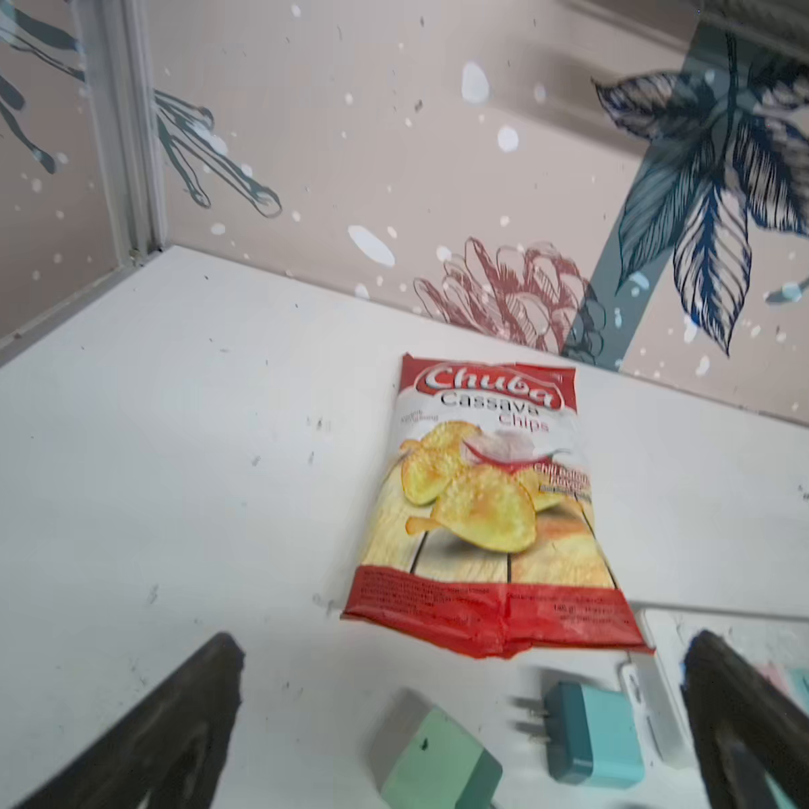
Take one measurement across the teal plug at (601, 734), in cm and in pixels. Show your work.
Real size ≈ 4.9 cm
Edge pixels: (548, 738), (636, 732)
Size in the image = √((636 − 548)² + (738 − 732)²) = 88 px
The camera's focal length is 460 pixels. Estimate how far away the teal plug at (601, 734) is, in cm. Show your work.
Depth = focal length × real size ÷ size in the image = 460 × 4.9 ÷ 88 = 25.6 cm
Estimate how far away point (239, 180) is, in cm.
53.4
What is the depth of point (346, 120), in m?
0.497
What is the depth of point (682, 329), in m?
0.617
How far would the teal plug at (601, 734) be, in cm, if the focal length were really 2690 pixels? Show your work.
Depth = focal length × real size ÷ size in the image = 2690 × 4.9 ÷ 88 = 149.8 cm
